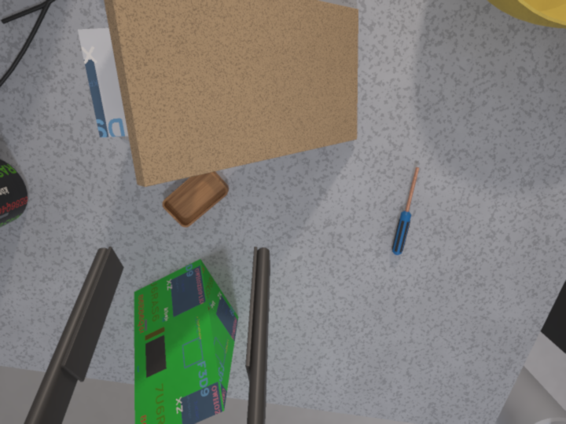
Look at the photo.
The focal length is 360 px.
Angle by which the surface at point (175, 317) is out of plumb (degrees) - 33°
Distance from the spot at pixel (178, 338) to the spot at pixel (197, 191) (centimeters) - 15.0 centimeters
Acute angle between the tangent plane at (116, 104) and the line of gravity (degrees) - 90°
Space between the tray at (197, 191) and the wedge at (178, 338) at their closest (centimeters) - 4.3 centimeters
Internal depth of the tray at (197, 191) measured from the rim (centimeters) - 0.8 centimeters
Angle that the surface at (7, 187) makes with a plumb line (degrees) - 0°
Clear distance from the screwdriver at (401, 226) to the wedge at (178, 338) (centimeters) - 19.6 centimeters
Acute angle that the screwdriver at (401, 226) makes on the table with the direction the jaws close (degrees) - 82°
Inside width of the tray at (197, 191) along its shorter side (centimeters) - 3.4 centimeters
